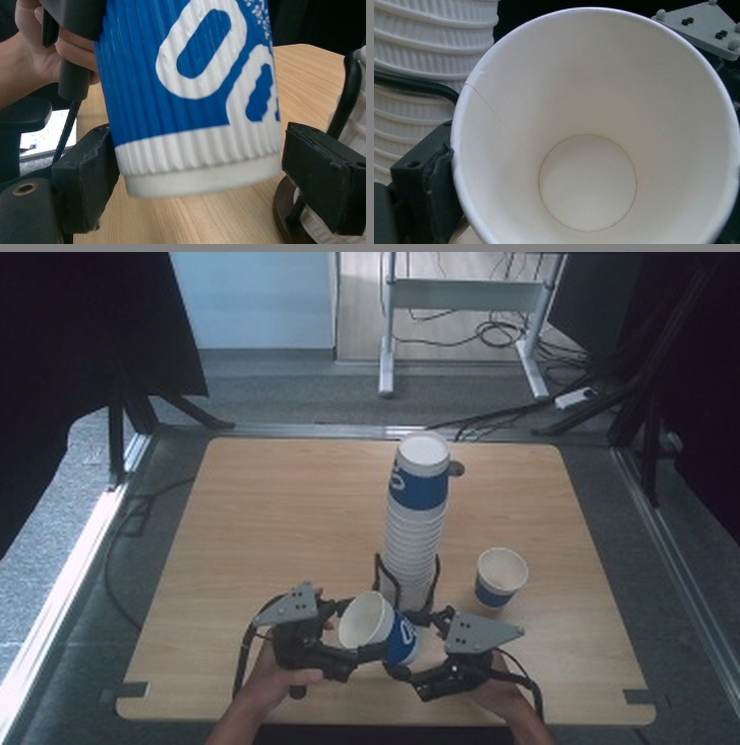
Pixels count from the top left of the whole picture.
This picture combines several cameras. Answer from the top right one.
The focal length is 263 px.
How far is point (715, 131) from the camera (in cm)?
8.2
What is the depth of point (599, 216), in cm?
12.8
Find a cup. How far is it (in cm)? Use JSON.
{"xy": [595, 150], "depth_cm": 14.3}
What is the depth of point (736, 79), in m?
0.16
